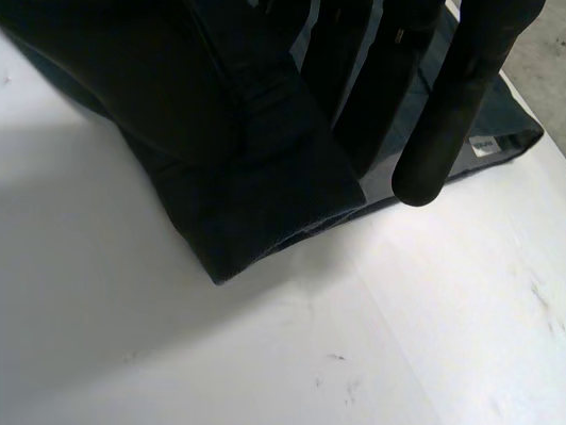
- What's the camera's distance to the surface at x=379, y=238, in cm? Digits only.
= 19.7
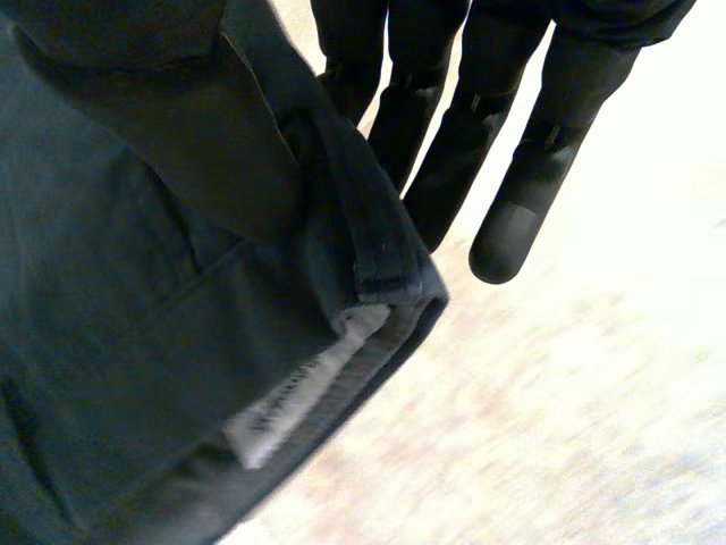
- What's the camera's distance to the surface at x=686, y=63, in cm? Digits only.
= 65.9
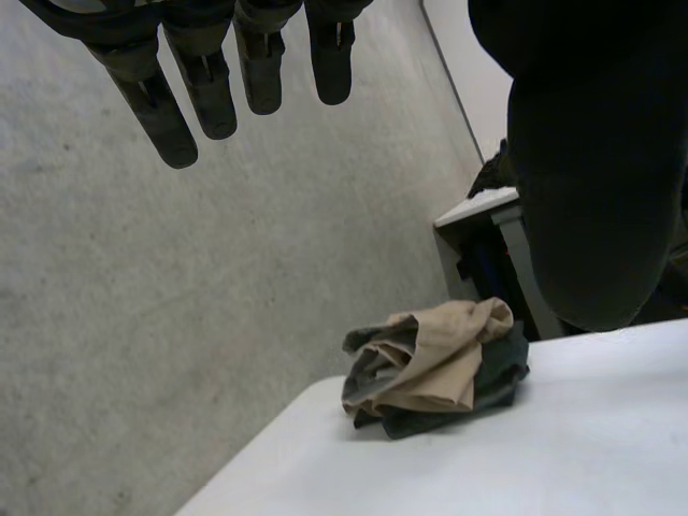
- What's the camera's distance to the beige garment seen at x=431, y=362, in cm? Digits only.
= 53.1
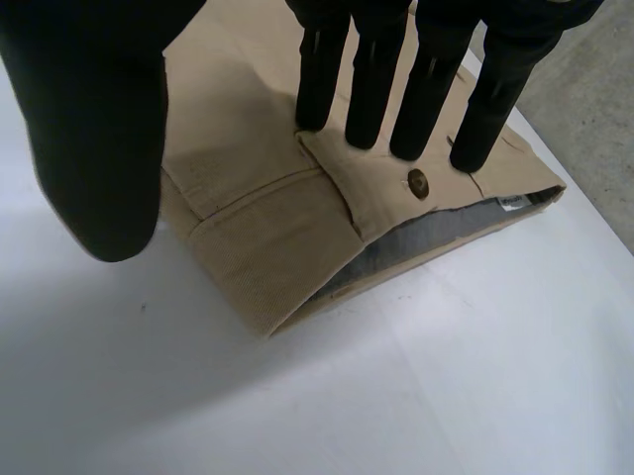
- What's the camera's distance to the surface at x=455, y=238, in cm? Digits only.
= 24.6
